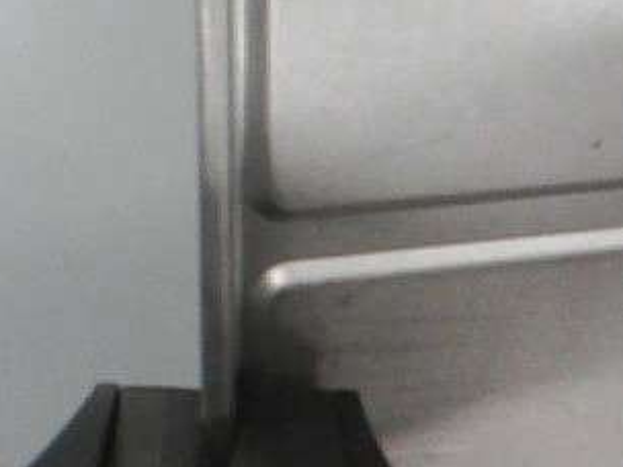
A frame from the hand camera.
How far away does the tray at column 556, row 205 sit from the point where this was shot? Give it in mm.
Close to 113 mm.

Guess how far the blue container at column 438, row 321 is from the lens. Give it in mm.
This image doesn't seem to have a blue container in it.

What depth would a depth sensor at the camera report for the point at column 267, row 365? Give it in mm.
It's 117 mm away.

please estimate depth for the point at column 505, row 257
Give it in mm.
Roughly 113 mm.

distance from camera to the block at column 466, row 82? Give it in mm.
I can't find the block in this picture.

